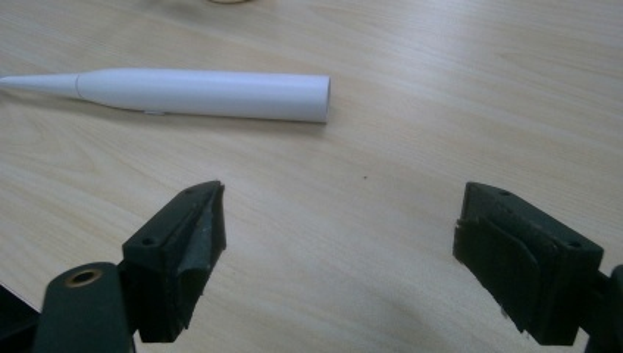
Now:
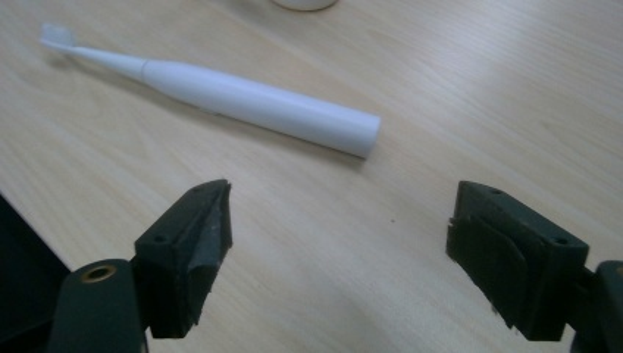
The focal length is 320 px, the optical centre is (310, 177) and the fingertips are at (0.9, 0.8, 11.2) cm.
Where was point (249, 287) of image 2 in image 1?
[223, 276]
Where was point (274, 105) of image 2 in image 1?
[217, 88]
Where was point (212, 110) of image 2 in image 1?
[159, 110]
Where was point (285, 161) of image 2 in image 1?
[243, 143]
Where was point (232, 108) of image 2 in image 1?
[177, 101]
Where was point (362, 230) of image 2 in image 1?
[334, 193]
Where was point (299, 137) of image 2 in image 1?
[253, 117]
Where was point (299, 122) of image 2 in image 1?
[247, 100]
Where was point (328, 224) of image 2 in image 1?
[297, 195]
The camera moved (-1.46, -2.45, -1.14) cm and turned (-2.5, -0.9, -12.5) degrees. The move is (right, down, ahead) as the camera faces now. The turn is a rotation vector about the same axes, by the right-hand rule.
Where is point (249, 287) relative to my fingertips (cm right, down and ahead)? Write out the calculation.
Match in image 1: (223, 276)
Lens distortion: small
With the camera's turn undone = (223, 276) rotated by (2.5, 0.9, 12.5) degrees = (212, 240)
Parallax in y = 240 - 287 = -47 px
Pixels from centre = 240 - 177 = 63 px
Depth = (focal length × move down - pixels from centre × move ahead) / parallax = (320 × (-2.45) - 63 × (-1.14)) / (-47) = (-784 - (-71.82)) / (-47) = -712.18 / (-47) = 15.2 cm
Right of the camera = (x - centre x) × depth / focal length = (249 - 310) × 15.2 / 320 = -2.9 cm
Down from the camera = (y - centre y) × depth / focal length = (287 - 177) × 15.2 / 320 = 5.2 cm
Offset = (right, down, depth) - fingertips = (-2.9, 5.2, 15.2) - (0.9, 0.8, 11.2) = (-3.8, 4.4, 4.0) cm
Between the fingers? no
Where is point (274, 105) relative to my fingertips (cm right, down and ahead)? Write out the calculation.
Match in image 1: (217, 88)
Lens distortion: small
With the camera's turn undone = (217, 88) rotated by (2.5, 0.9, 12.5) degrees = (244, 55)
Parallax in y = 55 - 105 = -50 px
Pixels from centre = 55 - 177 = -122 px
Depth = (focal length × move down - pixels from centre × move ahead) / parallax = (320 × (-2.45) - (-122) × (-1.14)) / (-50) = (-784 - 139.08) / (-50) = -923.08 / (-50) = 18.5 cm
Right of the camera = (x - centre x) × depth / focal length = (274 - 310) × 18.5 / 320 = -2.1 cm
Down from the camera = (y - centre y) × depth / focal length = (105 - 177) × 18.5 / 320 = -4.2 cm
Offset = (right, down, depth) - fingertips = (-2.1, -4.2, 18.5) - (0.9, 0.8, 11.2) = (-3.0, -5.0, 7.3) cm
Between the fingers? no
